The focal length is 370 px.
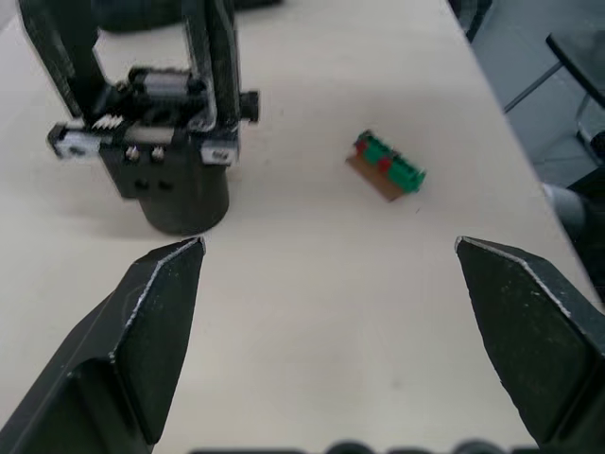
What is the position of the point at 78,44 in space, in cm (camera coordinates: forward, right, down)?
(12.9, -7.9, -6.5)

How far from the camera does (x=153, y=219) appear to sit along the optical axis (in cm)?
18.6

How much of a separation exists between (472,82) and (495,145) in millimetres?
71

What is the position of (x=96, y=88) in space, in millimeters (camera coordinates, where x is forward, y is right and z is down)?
(147, -82, -56)

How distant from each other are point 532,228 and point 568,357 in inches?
6.75

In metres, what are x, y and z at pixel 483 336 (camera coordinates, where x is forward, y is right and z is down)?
(0.088, 0.043, 0.026)

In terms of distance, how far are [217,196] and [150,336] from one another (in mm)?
125

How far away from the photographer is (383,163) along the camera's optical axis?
22.1cm

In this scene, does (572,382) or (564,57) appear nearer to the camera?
(572,382)

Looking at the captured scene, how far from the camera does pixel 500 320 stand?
8.1 cm

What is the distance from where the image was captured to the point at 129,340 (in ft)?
0.199

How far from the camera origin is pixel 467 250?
3.71 inches

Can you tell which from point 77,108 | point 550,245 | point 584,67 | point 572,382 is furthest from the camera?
point 584,67

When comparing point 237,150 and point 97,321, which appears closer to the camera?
point 97,321

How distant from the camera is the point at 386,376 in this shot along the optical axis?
16.1 cm

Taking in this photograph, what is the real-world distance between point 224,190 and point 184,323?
0.115 m

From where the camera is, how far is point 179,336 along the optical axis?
82mm

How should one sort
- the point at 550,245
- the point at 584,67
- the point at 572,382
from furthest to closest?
the point at 584,67 → the point at 550,245 → the point at 572,382

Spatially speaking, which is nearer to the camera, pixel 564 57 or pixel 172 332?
pixel 172 332

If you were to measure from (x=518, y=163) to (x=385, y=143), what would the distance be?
8.6 centimetres

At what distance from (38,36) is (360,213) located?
15.9 centimetres

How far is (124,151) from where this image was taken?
14.2 centimetres

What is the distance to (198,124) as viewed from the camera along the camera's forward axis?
15.4cm
